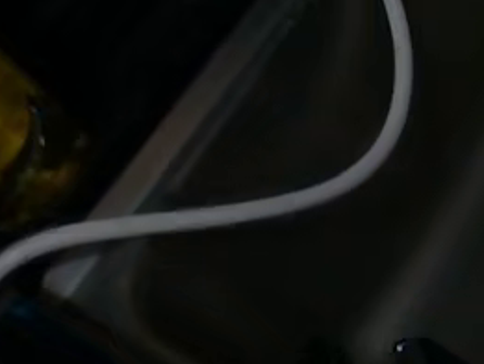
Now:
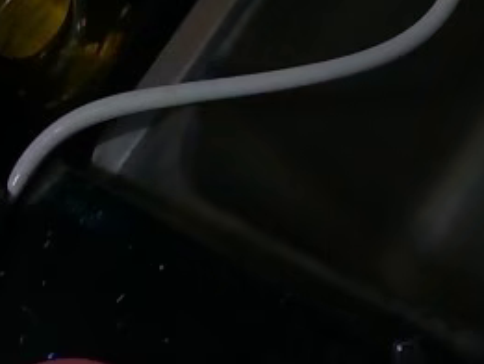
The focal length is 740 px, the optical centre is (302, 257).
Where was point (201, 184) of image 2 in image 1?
[151, 317]
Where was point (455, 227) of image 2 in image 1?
[390, 349]
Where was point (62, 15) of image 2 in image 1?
[19, 143]
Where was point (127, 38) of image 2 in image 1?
[82, 166]
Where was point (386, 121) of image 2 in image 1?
[327, 250]
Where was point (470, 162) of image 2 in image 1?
[404, 287]
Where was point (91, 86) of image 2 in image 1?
[44, 211]
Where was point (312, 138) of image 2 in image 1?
[257, 267]
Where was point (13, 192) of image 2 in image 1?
out of view
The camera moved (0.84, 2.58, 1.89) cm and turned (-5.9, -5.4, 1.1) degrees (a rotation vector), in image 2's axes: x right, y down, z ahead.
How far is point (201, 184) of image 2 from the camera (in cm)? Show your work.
In image 1: (151, 317)
Lens distortion: small
Without the rotation = (151, 317) rotated by (5.9, 5.4, -1.1) degrees = (223, 242)
Shift in y = 242 − 184 = 58 px
Pixels from centre = 242 − 257 = -15 px
Depth = (focal length × move down − pixels from centre × move ahead) / shift = (740 × 2.58 − (-15) × 1.89) / 58 = (1909.2 − (-28.35)) / 58 = 1937.55 / 58 = 33.4 cm
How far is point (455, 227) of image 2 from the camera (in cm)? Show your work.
In image 1: (390, 349)
Lens distortion: small
Without the rotation = (390, 349) rotated by (5.9, 5.4, -1.1) degrees = (462, 271)
Shift in y = 271 − 227 = 44 px
Pixels from centre = 271 − 257 = 14 px
Depth = (focal length × move down − pixels from centre × move ahead) / shift = (740 × 2.58 − 14 × 1.89) / 44 = (1909.2 − 26.46) / 44 = 1882.74 / 44 = 42.8 cm
